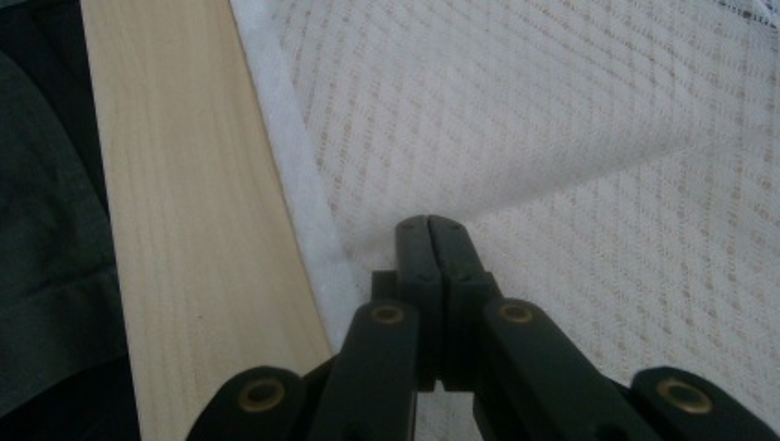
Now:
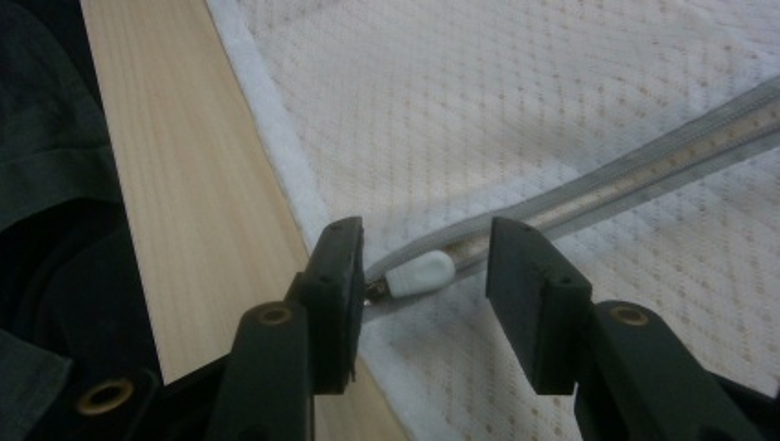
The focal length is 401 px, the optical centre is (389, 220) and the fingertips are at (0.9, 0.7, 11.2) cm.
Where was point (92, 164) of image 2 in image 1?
[93, 304]
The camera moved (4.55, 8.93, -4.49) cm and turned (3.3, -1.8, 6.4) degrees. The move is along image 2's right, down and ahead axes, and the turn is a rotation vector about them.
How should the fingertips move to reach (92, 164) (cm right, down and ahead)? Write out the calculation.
In image 1: (93, 304)
Lens distortion: small
Without the rotation = (93, 304) rotated by (-3.3, 1.8, -6.4) degrees = (120, 358)
Shift in y = 358 − 164 = 194 px
Pixels from centre = 358 − 220 = 138 px
Depth = (focal length × move down − pixels from centre × move ahead) ÷ shift = (401 × 8.93 − 138 × (-4.49)) ÷ 194 = (3580.93 − (-619.62)) ÷ 194 = 4200.55 ÷ 194 = 21.7 cm
Right of the camera = (x − centre x) × depth ÷ focal length = (92 − 389) × 21.7 ÷ 401 = -16.1 cm
Down from the camera = (y − centre y) × depth ÷ focal length = (164 − 220) × 21.7 ÷ 401 = -3.0 cm
From the fingertips = (right, down, depth) − fingertips = (-16.1, -3.0, 21.7) − (0.9, 0.7, 11.2) = (-17.0, -3.7, 10.5) cm
Between the fingers? no
